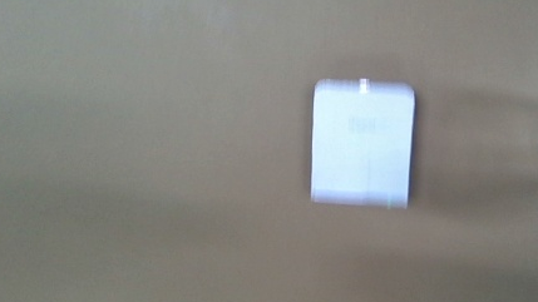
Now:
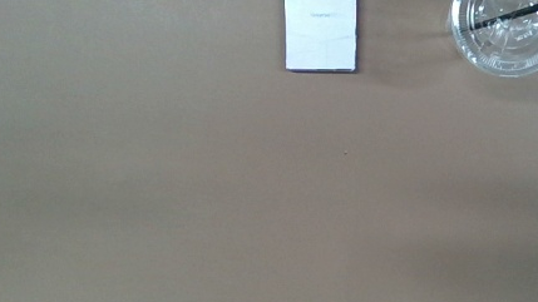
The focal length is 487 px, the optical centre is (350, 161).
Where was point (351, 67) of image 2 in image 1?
[403, 197]
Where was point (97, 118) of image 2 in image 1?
[53, 236]
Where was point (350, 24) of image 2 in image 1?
[404, 138]
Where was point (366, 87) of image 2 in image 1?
[422, 215]
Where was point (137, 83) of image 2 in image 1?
[108, 194]
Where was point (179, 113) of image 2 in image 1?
[162, 237]
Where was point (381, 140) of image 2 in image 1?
[437, 292]
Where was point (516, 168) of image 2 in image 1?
out of view
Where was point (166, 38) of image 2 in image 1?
[148, 137]
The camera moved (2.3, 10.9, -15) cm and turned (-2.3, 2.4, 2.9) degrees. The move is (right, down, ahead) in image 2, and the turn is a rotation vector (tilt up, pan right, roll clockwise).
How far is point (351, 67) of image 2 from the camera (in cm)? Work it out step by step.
Same point in image 1: (403, 197)
Lens distortion: small
Corrected for the turn = (403, 197) rotated by (2.3, -2.4, -2.9) degrees = (384, 175)
Disparity in y = 175 - 67 = 108 px
Pixels from centre = 175 - 161 = 14 px
Depth = (focal length * move down - pixels from centre * move ahead) / disparity = (487 * 10.9 - 14 * (-15)) / 108 = (5308.3 - (-210)) / 108 = 5518.3 / 108 = 51.1 cm
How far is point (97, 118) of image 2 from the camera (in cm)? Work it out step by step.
Same point in image 1: (53, 236)
Lens distortion: small
Corrected for the turn = (53, 236) rotated by (2.3, -2.4, -2.9) degrees = (30, 234)
Disparity in y = 234 - 118 = 116 px
Pixels from centre = 234 - 161 = 73 px
Depth = (focal length * move down - pixels from centre * move ahead) / disparity = (487 * 10.9 - 73 * (-15)) / 116 = (5308.3 - (-1095)) / 116 = 6403.3 / 116 = 55.2 cm
